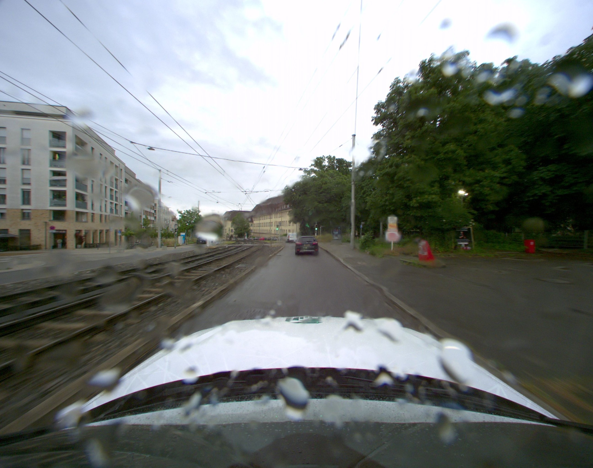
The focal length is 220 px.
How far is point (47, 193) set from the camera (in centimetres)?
3271

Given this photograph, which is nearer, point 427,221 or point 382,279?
point 382,279

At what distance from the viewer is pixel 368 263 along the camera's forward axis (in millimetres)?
10658

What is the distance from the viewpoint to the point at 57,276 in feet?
30.2

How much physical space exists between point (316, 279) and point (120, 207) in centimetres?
6466

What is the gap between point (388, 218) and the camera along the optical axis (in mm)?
15032

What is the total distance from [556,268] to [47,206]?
175 ft

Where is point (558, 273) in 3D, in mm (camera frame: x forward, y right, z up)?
(7573, 8786, -1370)

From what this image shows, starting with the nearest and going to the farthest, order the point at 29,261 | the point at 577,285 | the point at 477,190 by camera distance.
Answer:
1. the point at 577,285
2. the point at 477,190
3. the point at 29,261

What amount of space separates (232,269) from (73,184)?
133 feet

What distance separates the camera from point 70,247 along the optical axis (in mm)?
33331

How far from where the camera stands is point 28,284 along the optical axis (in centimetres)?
785

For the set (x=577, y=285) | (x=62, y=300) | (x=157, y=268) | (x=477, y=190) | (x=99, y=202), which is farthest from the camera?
(x=99, y=202)

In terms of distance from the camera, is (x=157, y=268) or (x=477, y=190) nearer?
(x=157, y=268)

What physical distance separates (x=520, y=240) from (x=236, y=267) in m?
18.0

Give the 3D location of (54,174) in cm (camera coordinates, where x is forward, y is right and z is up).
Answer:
(3558, -3946, 927)

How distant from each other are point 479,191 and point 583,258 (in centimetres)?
548

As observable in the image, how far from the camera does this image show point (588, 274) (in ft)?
23.8

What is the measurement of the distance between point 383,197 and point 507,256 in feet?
24.6

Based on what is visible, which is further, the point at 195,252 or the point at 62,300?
the point at 195,252

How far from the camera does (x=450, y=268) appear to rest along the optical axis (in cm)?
863

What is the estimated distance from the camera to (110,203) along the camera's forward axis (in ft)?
160

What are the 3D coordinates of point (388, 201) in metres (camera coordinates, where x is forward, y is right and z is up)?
(14.24, 5.65, 1.97)
